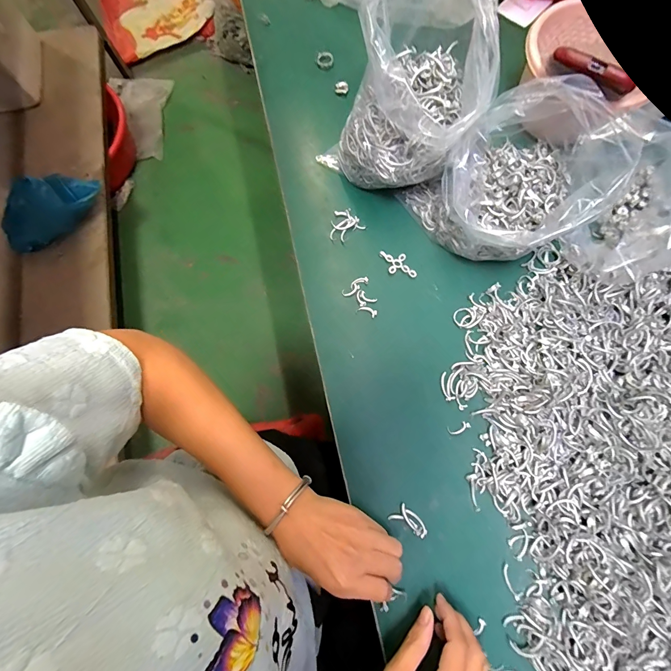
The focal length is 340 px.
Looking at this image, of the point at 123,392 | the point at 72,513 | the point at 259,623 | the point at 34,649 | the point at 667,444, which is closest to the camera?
the point at 34,649

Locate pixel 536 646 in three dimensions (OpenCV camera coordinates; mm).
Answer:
(178, 275, 303)

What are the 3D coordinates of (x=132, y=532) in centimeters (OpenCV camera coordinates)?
(-11.3, 11.0, 19.2)

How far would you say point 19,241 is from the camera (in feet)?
3.032

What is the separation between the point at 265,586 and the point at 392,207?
397 mm

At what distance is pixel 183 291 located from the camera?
1.170m

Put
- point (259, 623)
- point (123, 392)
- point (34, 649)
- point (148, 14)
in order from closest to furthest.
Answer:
point (34, 649) < point (259, 623) < point (123, 392) < point (148, 14)

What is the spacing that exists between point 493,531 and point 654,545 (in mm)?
144

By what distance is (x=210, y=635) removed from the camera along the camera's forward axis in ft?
0.574

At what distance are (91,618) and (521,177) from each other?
17.23 inches

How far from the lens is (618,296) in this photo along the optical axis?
37.2 cm

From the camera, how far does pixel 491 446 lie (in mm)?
350

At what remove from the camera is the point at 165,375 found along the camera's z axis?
0.997 ft

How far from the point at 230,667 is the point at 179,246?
1229mm

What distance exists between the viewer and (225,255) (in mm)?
1175

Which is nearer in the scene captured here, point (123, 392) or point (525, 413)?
point (123, 392)

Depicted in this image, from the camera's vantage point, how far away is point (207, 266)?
46.38 inches

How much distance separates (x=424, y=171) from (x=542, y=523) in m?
0.374

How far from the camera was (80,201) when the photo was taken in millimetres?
899

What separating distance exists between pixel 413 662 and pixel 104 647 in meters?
0.238

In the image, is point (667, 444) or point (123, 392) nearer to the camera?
point (123, 392)

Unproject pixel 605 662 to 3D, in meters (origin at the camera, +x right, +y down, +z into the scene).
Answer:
(0.235, 0.285, 0.298)

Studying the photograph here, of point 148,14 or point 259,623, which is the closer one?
point 259,623
